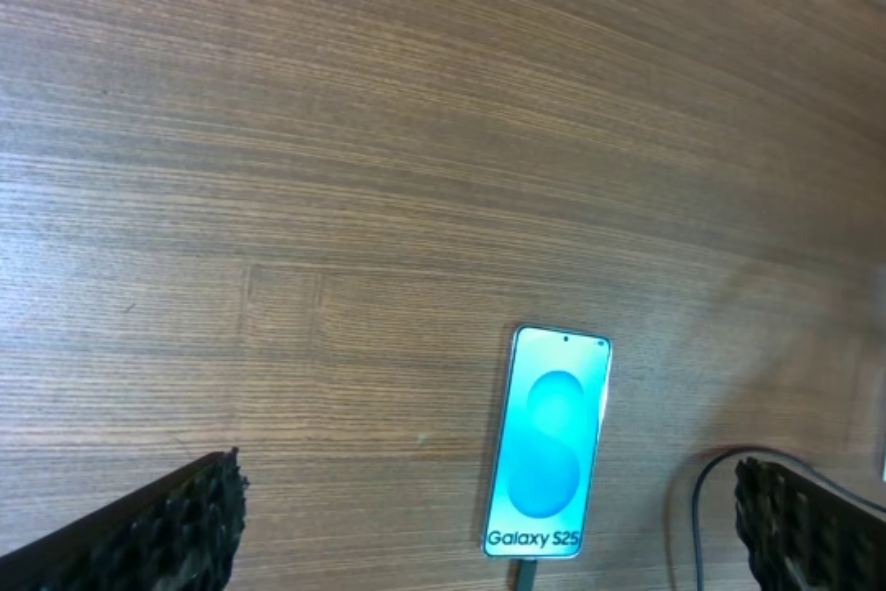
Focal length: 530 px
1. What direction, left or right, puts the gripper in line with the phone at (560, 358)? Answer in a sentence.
I'd say right.
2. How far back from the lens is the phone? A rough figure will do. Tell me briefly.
343 mm, roughly.
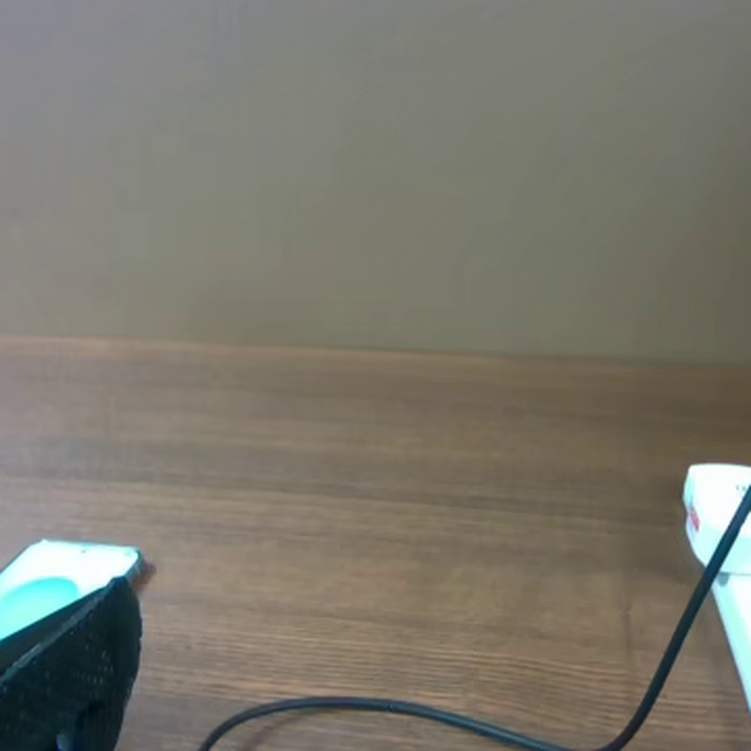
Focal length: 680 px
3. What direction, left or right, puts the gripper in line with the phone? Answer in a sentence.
I'd say left.
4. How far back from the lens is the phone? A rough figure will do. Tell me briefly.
355 mm, roughly.
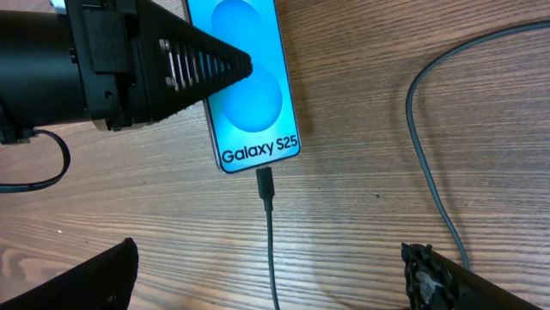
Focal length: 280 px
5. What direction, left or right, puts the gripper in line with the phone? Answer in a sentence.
I'd say left.
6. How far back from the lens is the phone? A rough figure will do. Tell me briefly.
202 mm, roughly.
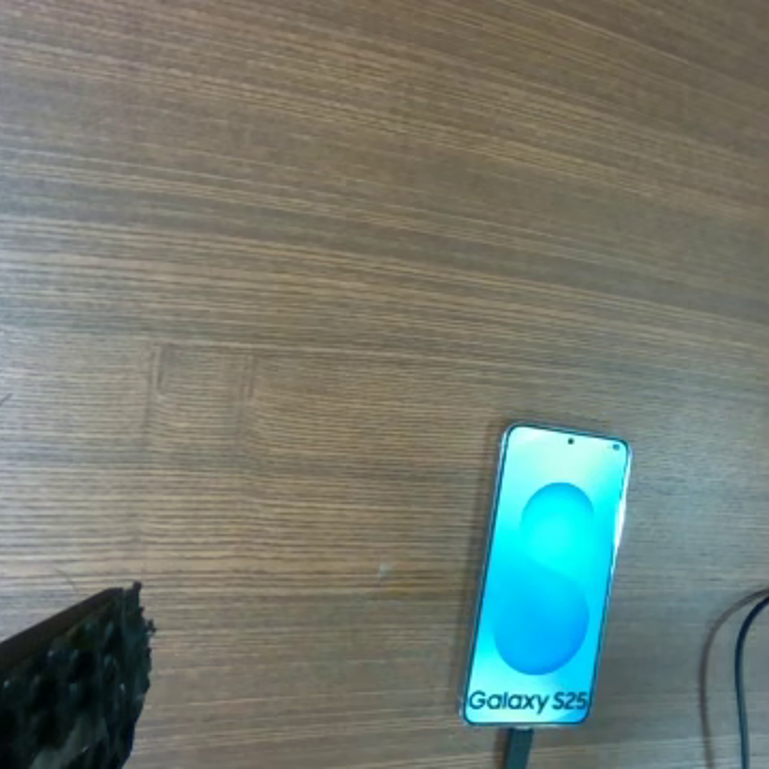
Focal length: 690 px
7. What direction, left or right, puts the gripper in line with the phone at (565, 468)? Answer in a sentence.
I'd say right.
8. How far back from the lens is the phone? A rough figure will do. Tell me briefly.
343 mm, roughly.
